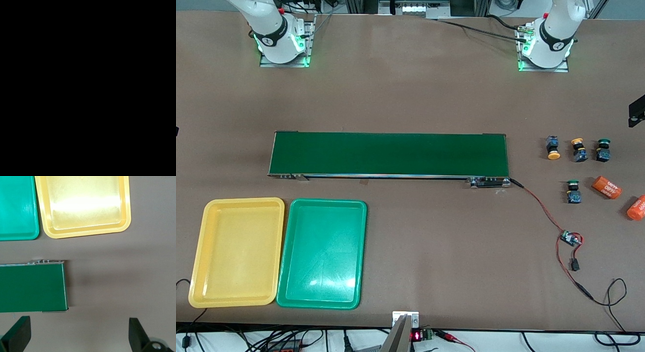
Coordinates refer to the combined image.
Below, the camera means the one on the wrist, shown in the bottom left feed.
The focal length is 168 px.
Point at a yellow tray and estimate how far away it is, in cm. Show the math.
Position in the image: (82, 195)
Edge pixels: (38, 197), (129, 192)
Size in pixels = sqrt((129 - 38)^2 + (197 - 192)^2) = 91 px
Physical size ≈ 26.7 cm
Distance from the camera = focal length * physical size / size in pixels = 168 * 26.7 / 91 = 49.3 cm
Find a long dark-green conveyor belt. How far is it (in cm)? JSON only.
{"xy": [9, 288], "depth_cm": 50.5}
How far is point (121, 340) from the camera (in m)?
0.612
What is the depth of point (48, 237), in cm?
53.9
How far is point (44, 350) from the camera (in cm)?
63.2
